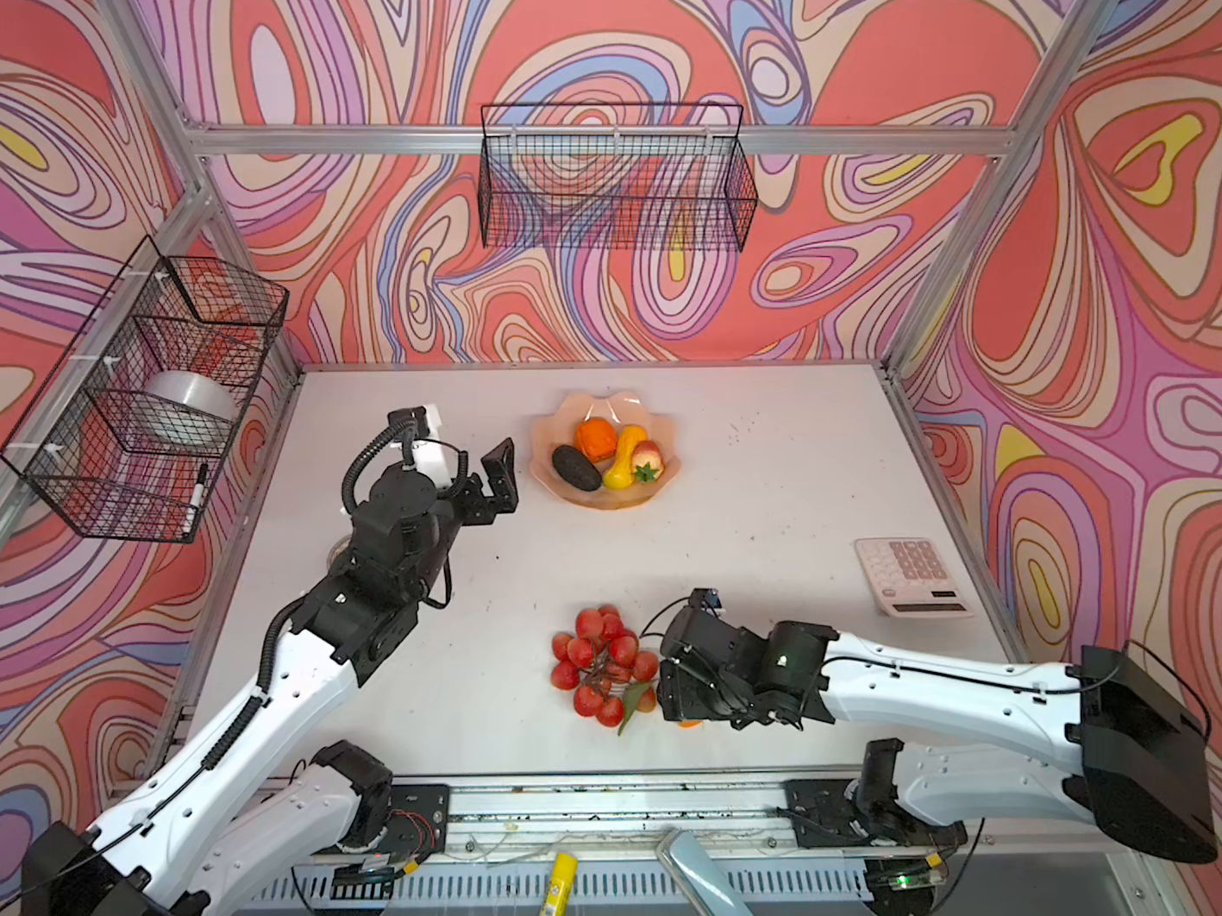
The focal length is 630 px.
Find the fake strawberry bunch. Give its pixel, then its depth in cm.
(608, 672), 82.8 cm
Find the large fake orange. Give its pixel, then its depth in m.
(597, 436), 1.051 m
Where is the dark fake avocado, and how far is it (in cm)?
(580, 470), 103.0 cm
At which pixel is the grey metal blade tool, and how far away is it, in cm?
(682, 851), 68.3 cm
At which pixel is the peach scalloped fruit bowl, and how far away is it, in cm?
(548, 431), 109.4 cm
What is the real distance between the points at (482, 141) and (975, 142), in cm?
72.5
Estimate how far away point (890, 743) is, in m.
0.672
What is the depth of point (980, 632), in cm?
89.9
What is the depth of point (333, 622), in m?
0.523
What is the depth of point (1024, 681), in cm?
46.8
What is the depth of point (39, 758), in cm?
66.7
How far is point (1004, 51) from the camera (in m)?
0.851
